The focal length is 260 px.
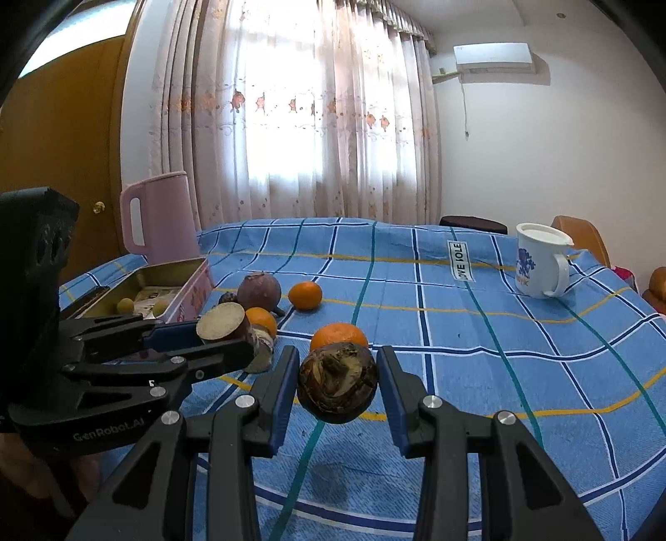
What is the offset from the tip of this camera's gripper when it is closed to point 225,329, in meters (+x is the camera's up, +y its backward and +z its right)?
(0.011, -0.010, -0.066)

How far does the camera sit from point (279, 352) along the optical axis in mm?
228

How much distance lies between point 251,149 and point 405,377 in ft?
4.365

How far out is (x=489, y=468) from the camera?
52 mm

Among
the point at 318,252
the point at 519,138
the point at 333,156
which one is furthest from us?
the point at 519,138

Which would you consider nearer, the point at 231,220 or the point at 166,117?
the point at 166,117

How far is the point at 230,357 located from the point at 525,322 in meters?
0.306

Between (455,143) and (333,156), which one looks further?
(455,143)

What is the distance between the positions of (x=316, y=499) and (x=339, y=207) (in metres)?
1.548

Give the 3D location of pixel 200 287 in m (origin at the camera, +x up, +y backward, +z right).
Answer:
(-0.002, -0.317, -0.187)

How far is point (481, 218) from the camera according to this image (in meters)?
2.025

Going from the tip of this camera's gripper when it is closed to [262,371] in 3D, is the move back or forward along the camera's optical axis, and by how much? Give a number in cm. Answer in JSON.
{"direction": "forward", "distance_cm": 7.7}

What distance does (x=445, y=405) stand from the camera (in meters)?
0.073

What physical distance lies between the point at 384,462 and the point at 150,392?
128 millimetres

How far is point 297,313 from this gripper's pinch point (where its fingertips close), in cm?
17.4

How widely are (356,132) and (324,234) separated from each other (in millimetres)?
1358

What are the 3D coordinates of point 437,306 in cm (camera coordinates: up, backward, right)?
(-2.4, -29.4, 12.3)

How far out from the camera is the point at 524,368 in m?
0.175

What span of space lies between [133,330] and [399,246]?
16.25 inches

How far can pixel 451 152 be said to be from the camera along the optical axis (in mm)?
2133

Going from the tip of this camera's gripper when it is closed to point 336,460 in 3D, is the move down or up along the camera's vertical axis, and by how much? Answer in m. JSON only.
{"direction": "down", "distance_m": 0.067}

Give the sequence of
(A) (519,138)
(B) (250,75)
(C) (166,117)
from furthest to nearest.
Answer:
(A) (519,138) → (B) (250,75) → (C) (166,117)

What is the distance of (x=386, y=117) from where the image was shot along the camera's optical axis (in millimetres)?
1647

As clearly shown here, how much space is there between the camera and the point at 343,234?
0.487 meters

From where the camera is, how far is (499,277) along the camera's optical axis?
0.366 meters

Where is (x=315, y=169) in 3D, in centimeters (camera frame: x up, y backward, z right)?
(70.8, -143.2, -12.2)
